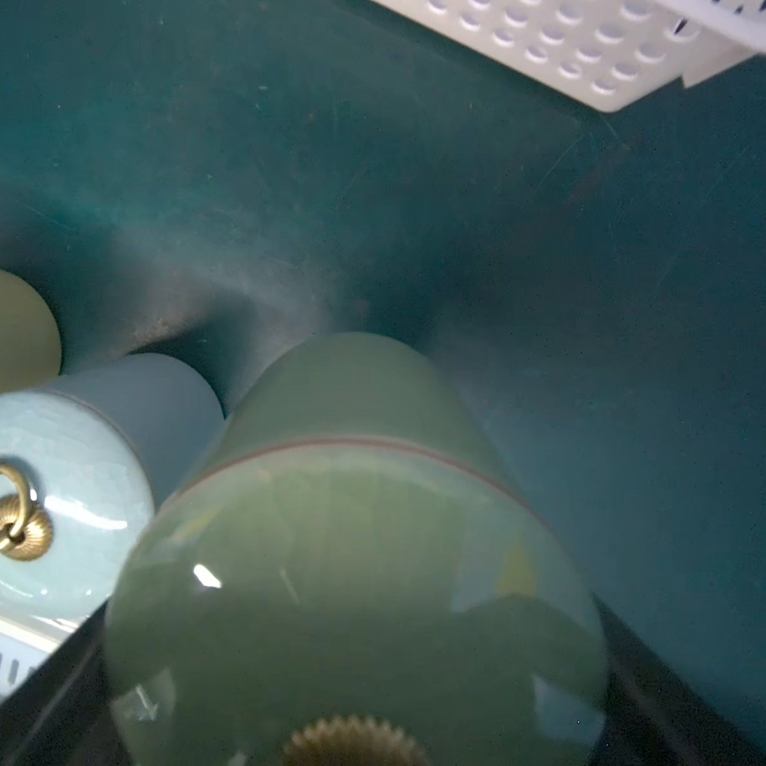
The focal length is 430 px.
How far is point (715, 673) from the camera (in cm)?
23.6
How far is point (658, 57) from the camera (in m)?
0.15
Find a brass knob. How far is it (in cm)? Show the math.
Position in the image: (354, 739)
Opposite edges: (288, 740), (415, 740)
Apparent size = 415 - 288 = 127 px
Physical size: about 1.7 cm
Distance = focal length * physical size / apparent size = 430 * 1.7 / 127 = 5.8 cm
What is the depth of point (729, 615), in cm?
23.1
